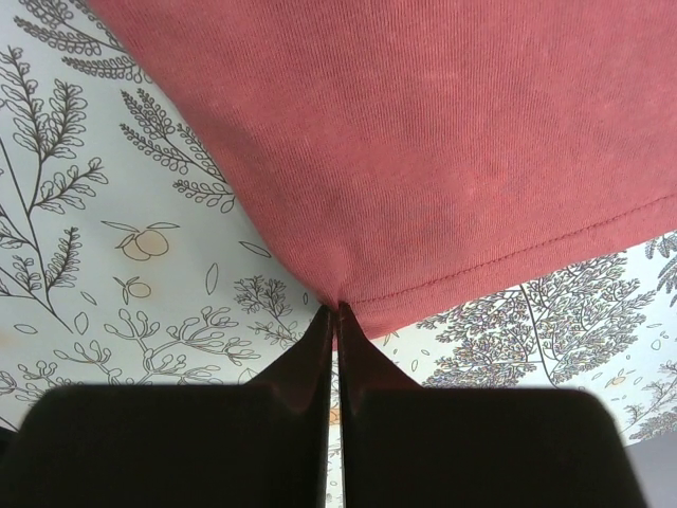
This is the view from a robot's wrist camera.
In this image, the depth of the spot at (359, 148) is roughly 11.2 centimetres.
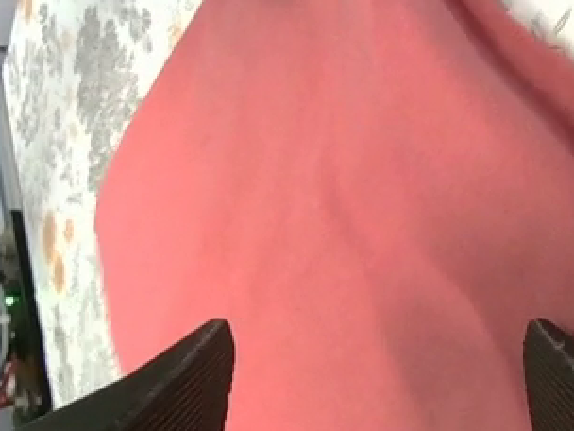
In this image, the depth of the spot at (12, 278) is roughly 64.9 centimetres.
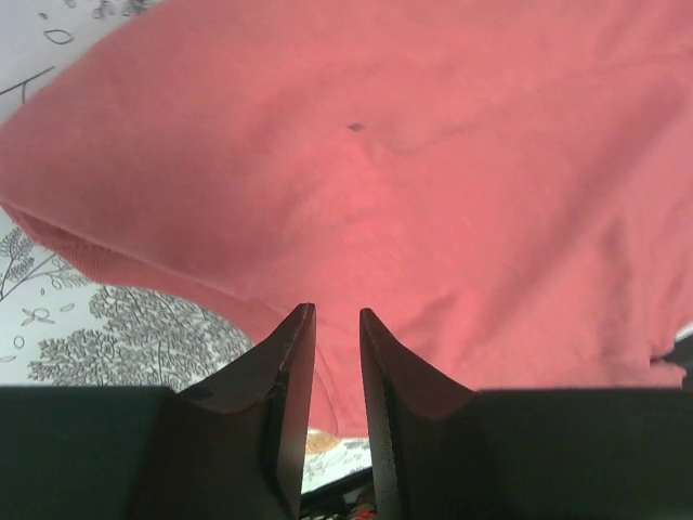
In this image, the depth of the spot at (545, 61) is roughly 17.4 centimetres.
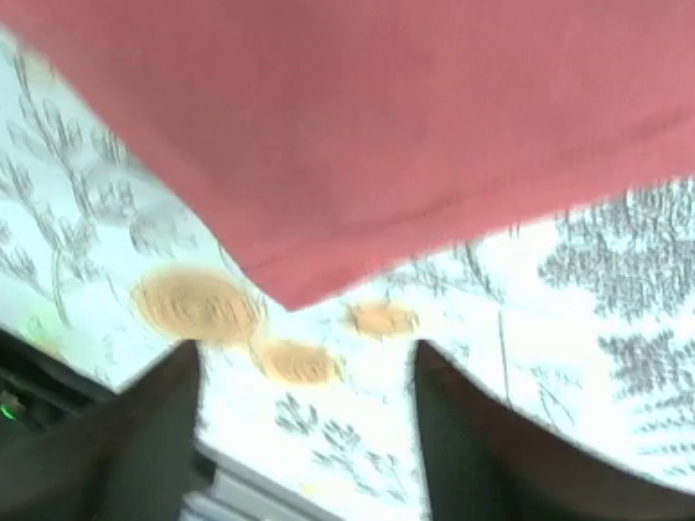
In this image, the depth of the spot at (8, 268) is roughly 20.3 centimetres.
